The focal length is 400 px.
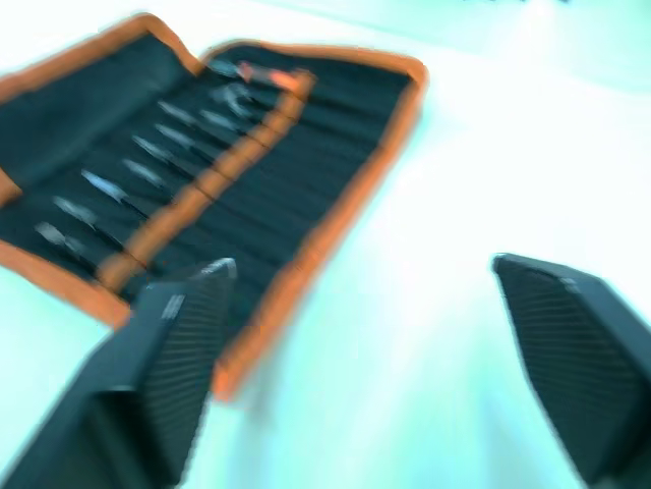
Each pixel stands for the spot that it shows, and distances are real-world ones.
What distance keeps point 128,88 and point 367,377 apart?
22.4 centimetres

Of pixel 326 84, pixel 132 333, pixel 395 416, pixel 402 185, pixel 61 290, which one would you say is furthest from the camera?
pixel 326 84

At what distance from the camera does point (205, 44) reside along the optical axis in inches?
11.19

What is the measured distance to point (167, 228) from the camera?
178 millimetres

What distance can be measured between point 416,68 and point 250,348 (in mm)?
193

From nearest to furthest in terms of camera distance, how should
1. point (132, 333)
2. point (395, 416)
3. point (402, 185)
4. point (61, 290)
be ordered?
point (132, 333), point (395, 416), point (61, 290), point (402, 185)

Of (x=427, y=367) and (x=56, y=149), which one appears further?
(x=56, y=149)

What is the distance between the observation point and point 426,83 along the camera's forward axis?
0.775ft

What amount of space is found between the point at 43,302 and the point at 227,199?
0.282ft

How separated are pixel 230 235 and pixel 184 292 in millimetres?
103

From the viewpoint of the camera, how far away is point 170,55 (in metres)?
0.263

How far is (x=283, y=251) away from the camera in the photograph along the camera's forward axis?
16.6 cm

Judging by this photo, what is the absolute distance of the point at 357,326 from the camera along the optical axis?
142mm

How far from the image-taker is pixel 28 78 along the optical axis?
0.217m

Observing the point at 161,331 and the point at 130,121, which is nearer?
the point at 161,331

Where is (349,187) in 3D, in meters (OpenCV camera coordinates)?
(0.012, -0.026, 0.191)

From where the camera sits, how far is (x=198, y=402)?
0.077 metres

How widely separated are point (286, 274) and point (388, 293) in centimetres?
4.0

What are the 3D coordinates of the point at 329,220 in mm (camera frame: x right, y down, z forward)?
(2, -10, 177)

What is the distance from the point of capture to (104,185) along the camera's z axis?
196 mm

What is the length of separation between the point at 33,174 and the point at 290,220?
13.6 cm

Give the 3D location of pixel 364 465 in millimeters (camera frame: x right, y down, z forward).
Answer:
(12, 64, 115)

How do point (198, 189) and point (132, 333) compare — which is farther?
point (198, 189)
